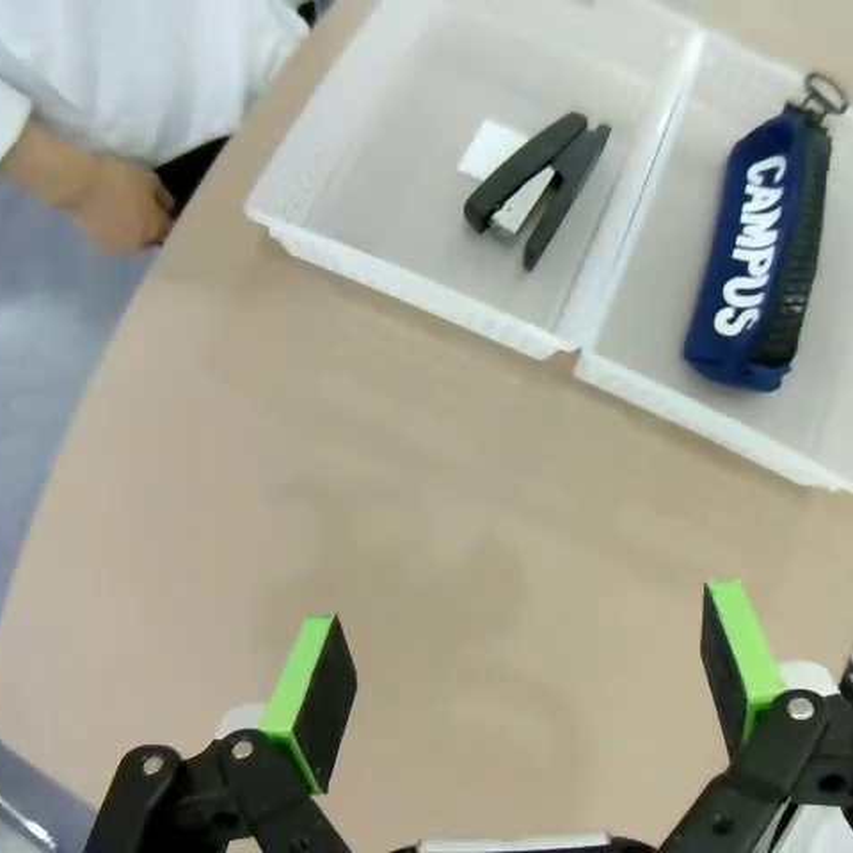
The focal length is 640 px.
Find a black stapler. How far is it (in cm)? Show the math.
Position in the image: (560, 155)
Opposite edges: (506, 160), (573, 201)
Size in the image = sqrt((573 - 506)^2 + (201 - 160)^2) = 79 px
Actual size ≈ 5.4 cm
Depth = focal length * actual size / size in the image = 640 * 5.4 / 79 = 43.7 cm
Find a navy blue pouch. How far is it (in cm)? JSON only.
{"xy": [743, 336], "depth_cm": 38.3}
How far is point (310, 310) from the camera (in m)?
0.425
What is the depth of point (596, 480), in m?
0.423
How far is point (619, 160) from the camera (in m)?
0.451
